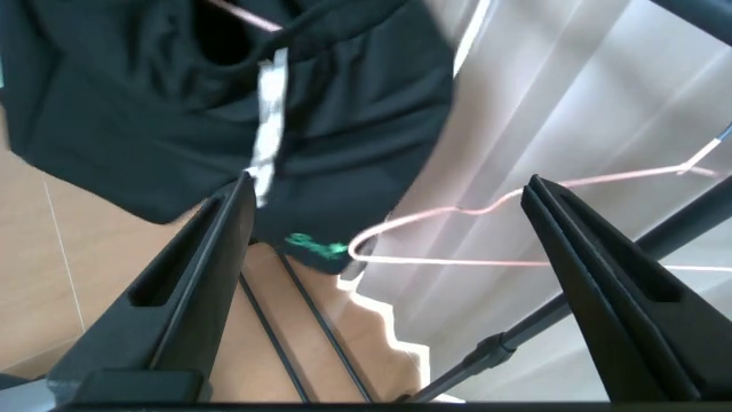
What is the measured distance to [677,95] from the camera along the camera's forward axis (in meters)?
0.440

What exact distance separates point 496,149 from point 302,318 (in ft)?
2.850

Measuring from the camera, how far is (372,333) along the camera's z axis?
1282 mm

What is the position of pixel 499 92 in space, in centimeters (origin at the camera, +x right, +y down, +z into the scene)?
(24.9, -20.9, 67.2)

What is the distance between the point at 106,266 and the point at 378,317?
938 millimetres

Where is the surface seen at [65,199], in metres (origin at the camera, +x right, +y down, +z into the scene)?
(-1.083, -0.022, 1.312)

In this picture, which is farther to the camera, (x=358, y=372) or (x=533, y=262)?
(x=358, y=372)

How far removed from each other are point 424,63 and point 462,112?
0.406m

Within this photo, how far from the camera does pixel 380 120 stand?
1.317 feet

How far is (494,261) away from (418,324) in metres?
0.475

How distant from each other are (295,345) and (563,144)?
3.245 feet

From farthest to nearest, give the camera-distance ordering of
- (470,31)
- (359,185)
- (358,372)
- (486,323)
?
(358,372), (486,323), (470,31), (359,185)

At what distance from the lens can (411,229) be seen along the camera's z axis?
1.027 metres

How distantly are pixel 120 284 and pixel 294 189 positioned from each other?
104.4 cm

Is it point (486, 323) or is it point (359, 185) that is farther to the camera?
point (486, 323)

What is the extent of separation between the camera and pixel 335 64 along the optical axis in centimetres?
35.9

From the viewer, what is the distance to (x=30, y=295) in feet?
3.569

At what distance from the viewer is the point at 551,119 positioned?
57.8cm

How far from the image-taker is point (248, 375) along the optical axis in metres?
1.110

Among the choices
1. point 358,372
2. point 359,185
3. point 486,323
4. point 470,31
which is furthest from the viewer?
point 358,372

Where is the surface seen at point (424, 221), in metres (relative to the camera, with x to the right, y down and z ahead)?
(0.161, 0.041, 0.971)

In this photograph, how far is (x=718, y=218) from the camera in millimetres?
229
